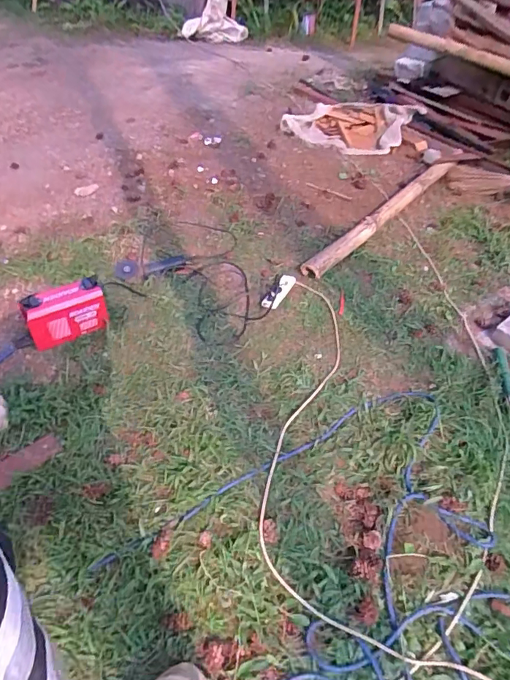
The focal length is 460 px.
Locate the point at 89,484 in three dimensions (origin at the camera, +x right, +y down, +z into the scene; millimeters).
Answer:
(-458, 399, 1283)

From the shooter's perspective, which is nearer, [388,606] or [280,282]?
[388,606]

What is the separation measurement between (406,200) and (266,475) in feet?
5.700

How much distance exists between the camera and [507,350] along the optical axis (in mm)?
1708

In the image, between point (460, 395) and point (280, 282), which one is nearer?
point (460, 395)

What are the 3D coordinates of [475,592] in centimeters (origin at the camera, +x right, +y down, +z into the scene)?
(55.2, 63.3, 116.3)

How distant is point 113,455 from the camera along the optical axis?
1.362 meters

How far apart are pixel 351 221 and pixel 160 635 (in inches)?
74.06

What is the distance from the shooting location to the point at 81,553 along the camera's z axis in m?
1.178

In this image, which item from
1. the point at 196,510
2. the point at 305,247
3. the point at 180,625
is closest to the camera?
the point at 180,625

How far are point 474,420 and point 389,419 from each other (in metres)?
0.267

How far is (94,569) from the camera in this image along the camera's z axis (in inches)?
45.60

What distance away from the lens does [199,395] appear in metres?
1.501

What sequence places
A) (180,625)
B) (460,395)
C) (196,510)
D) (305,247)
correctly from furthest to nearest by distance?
(305,247) → (460,395) → (196,510) → (180,625)

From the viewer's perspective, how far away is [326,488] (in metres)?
1.333

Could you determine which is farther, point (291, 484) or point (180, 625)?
point (291, 484)

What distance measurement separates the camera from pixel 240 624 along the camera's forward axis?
43.04 inches

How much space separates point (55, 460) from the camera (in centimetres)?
133.4

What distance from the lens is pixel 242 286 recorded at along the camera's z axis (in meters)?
1.918

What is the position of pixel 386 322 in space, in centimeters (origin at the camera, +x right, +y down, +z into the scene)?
(50.8, -6.9, 179.9)

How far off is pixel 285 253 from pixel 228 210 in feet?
1.362

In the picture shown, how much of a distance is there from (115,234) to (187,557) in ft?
4.941

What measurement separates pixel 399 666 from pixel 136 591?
62.8 centimetres
